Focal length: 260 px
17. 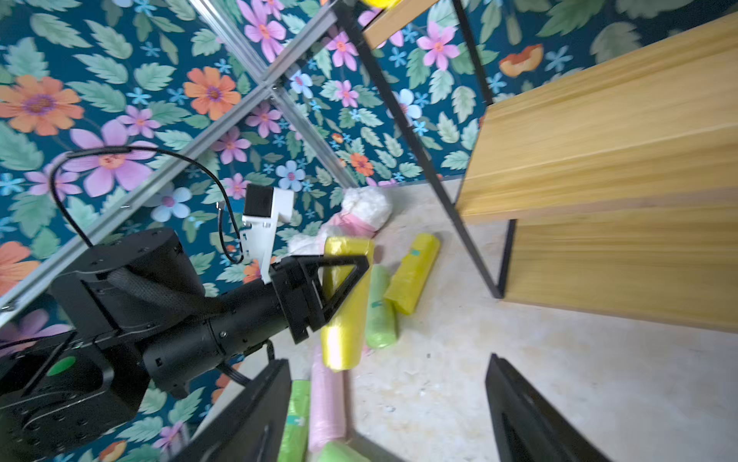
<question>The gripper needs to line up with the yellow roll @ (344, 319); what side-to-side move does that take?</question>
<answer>left by 3.8 centimetres</answer>
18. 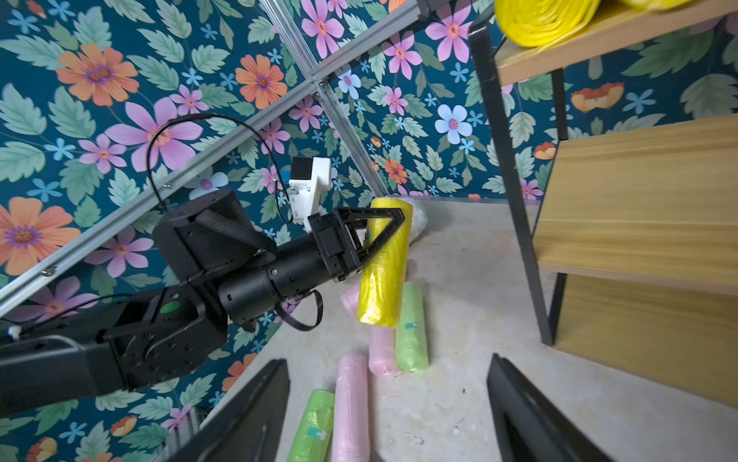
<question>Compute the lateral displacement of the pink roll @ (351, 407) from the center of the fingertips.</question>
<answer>left by 4.5 centimetres</answer>
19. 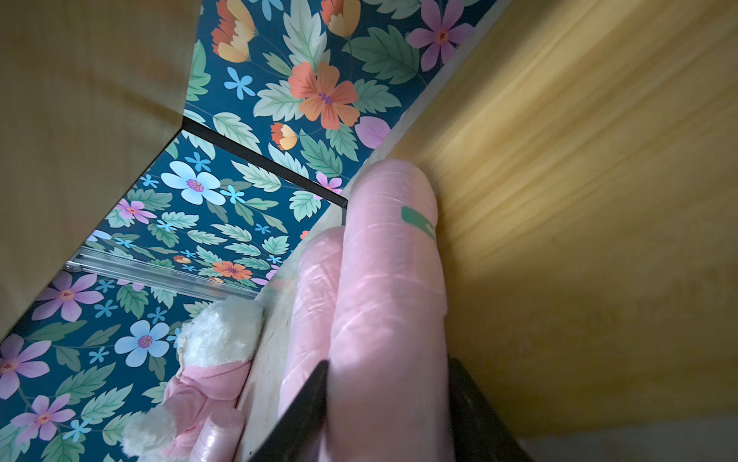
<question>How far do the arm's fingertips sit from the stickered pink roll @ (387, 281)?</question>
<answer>approx. 3.2 centimetres</answer>
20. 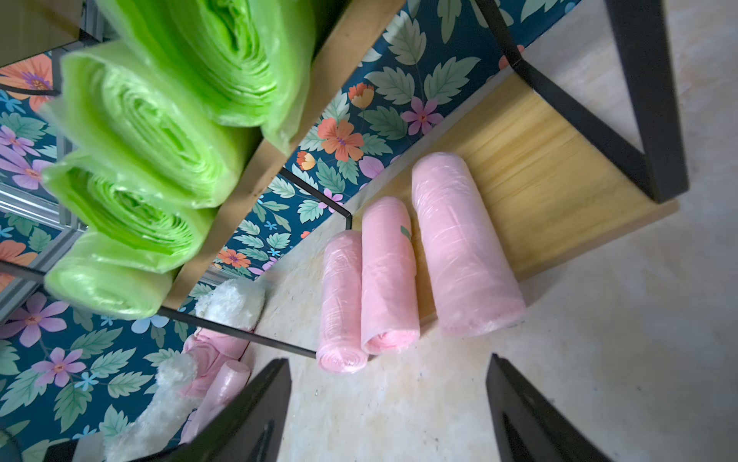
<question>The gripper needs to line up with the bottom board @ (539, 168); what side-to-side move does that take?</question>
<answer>right by 12.0 centimetres</answer>
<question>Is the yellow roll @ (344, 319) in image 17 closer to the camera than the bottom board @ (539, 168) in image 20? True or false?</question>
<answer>false</answer>
